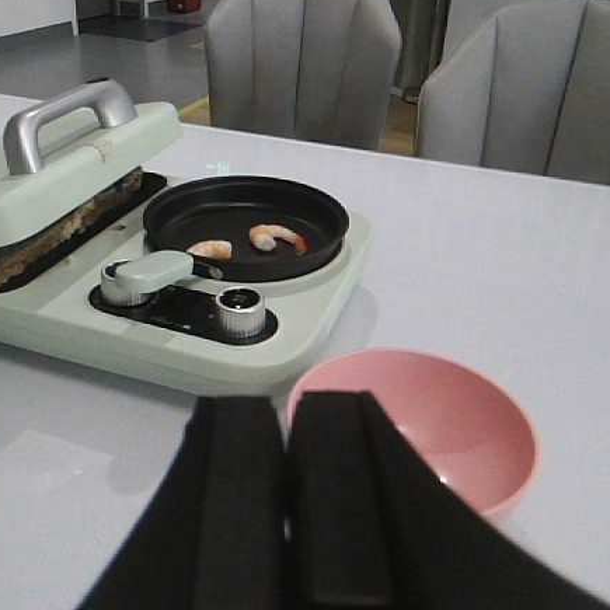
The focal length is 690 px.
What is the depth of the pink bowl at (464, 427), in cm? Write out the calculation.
Real size ~ 12.6 cm
Edges: (317, 366), (533, 469)
Size in the image = sqrt((533 - 317)**2 + (469 - 366)**2) = 239 px
Distance = focal length * real size / size in the image = 690 * 12.6 / 239 = 36.4 cm
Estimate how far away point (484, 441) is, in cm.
39.3
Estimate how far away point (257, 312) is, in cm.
42.9
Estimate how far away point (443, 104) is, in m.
1.26
